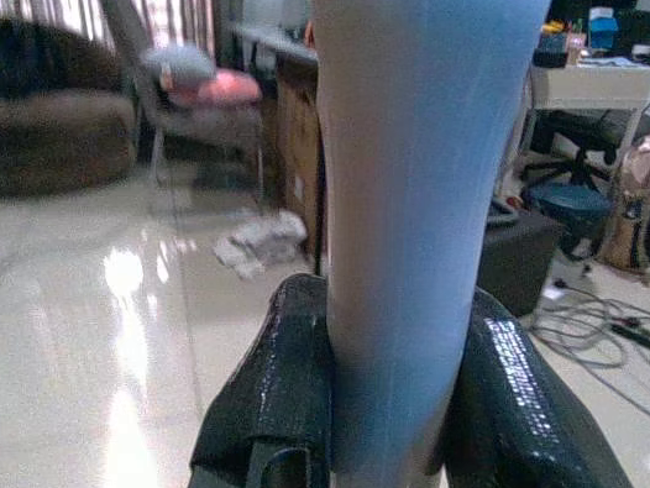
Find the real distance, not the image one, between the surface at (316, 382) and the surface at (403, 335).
12 millimeters.
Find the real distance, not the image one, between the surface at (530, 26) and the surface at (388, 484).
69 millimeters.
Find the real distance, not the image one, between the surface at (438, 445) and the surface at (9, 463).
1059 millimeters.
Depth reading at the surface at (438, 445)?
76 millimeters.
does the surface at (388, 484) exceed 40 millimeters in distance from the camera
Yes.
